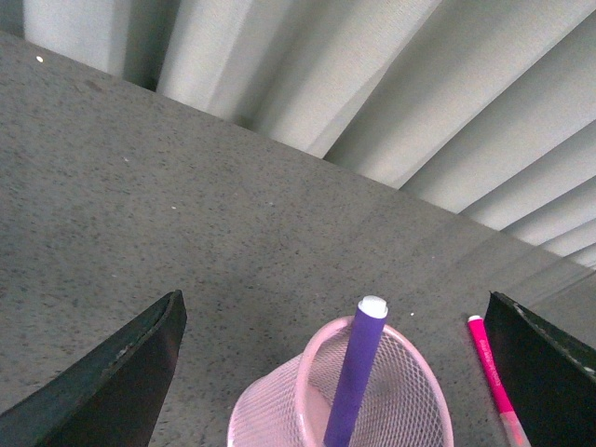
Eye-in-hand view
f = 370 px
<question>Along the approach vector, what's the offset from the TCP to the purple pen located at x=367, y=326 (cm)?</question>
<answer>4.8 cm</answer>
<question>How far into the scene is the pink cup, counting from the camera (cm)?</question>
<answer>16.4 cm</answer>
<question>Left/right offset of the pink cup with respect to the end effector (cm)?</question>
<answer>1.6 cm left</answer>
